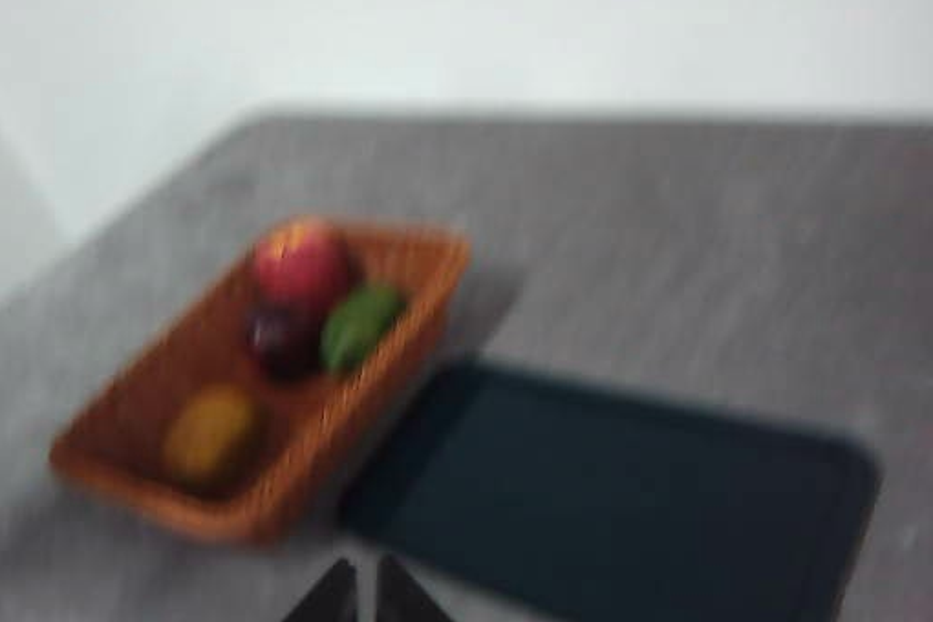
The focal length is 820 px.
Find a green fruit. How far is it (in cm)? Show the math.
Location: (366, 315)
Endpoints: (322, 360), (393, 289)
Apparent span = √((393 - 322)² + (360 - 289)²) = 100 px
Actual span ≈ 7.0 cm
Distance = focal length · actual span / apparent span = 820 · 7.0 / 100 = 57.4 cm
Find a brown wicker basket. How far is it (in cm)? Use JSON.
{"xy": [110, 449], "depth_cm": 56.9}
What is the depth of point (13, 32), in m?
1.235
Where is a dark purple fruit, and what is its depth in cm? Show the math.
Location: (280, 333)
Endpoints: (247, 341), (319, 341)
Apparent span = 319 - 247 = 72 px
Actual span ≈ 5.0 cm
Distance = focal length · actual span / apparent span = 820 · 5.0 / 72 = 56.9 cm
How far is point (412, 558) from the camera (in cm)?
47.0
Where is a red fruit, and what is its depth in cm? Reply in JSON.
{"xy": [304, 271], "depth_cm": 60.6}
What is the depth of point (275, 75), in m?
0.997
